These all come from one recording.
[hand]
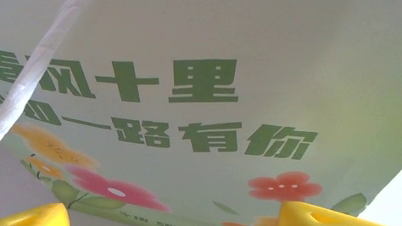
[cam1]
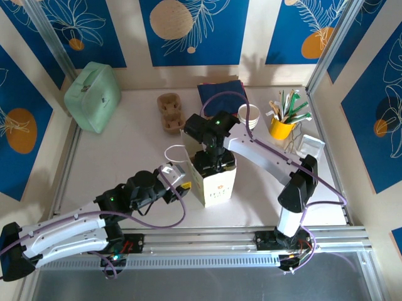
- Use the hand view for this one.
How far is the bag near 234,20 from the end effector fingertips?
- roughly 0.057 m
